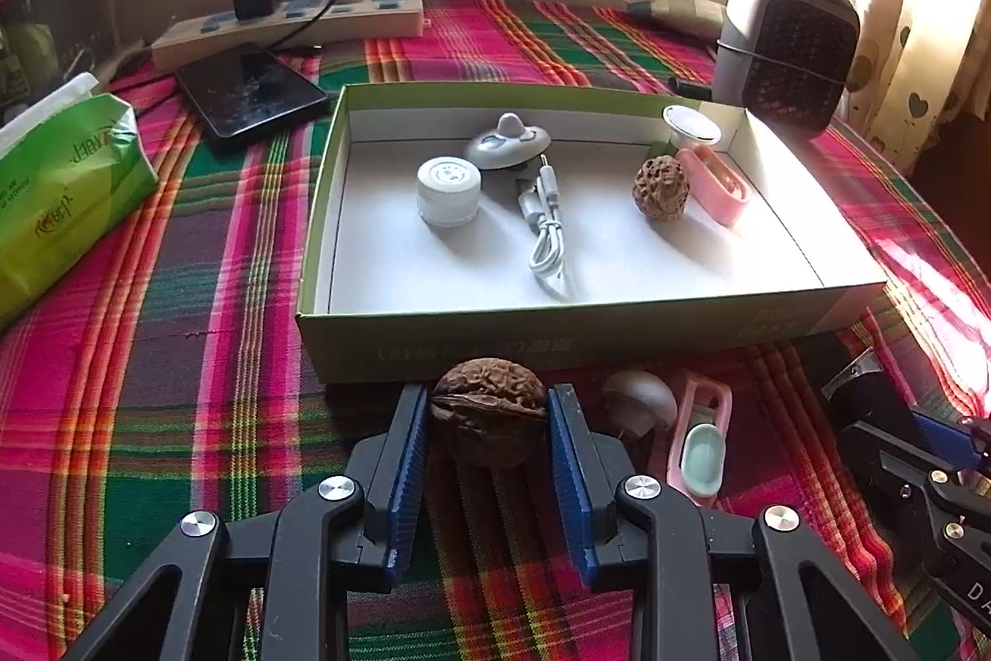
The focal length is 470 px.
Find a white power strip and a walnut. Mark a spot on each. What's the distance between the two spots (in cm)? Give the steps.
White power strip: at (379, 15), depth ~ 33.8 cm
Walnut: at (489, 405), depth ~ 10.8 cm
Difference in the image plane ~ 26.6 cm
Depth difference = 33.8 - 10.8 = 23.0 cm
Distance = sqrt(difference in the image plane**2 + depth difference**2) = sqrt(26.6**2 + 23.0**2) = 35.2 cm
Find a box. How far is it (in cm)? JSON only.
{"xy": [779, 258], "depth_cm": 20.9}
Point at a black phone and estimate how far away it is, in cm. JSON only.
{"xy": [245, 98], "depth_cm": 25.5}
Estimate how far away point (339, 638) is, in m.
0.049
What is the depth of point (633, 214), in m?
0.217
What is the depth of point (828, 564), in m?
0.049
